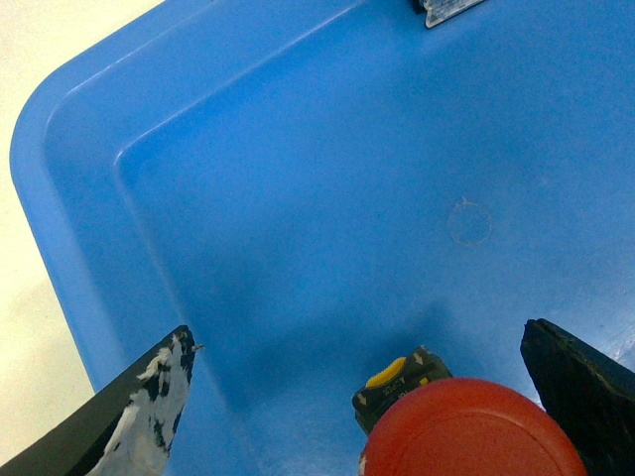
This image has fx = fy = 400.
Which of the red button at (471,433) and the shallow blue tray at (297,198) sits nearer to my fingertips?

the red button

